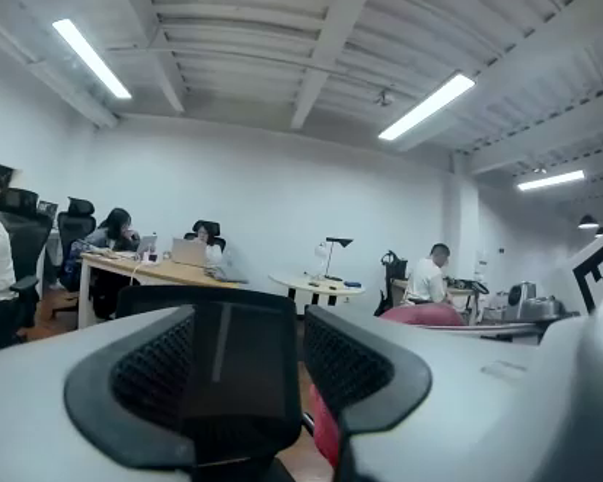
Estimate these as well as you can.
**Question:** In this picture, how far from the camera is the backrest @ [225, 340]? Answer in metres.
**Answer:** 0.54

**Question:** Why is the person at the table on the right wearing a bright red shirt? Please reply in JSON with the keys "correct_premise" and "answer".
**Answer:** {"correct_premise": false, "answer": "The person on the right is wearing a white top, not a bright red shirt."}

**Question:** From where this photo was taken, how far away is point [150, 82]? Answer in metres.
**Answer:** 2.03

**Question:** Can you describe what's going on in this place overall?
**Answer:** This is an office with white walls, a white beamed ceiling and bright strip lights. Two people sit with laptops at a wooden-topped desk on the left, while a person in a white top is at another table on the right. A black office chair stands in the foreground, and a small round table with a lamp is near the back wall.

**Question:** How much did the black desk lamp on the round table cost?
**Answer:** I can't tell the lamp's price from the photo.

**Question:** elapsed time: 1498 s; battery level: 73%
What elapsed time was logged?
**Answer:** 1498 s

